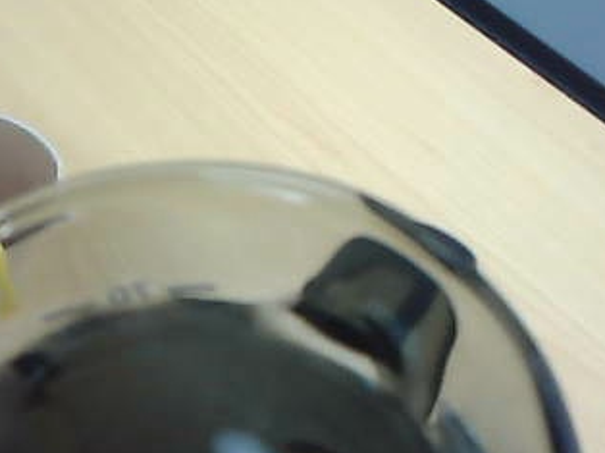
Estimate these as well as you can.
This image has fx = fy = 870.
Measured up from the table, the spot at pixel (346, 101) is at 0.0 cm.
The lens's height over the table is 35.3 cm.
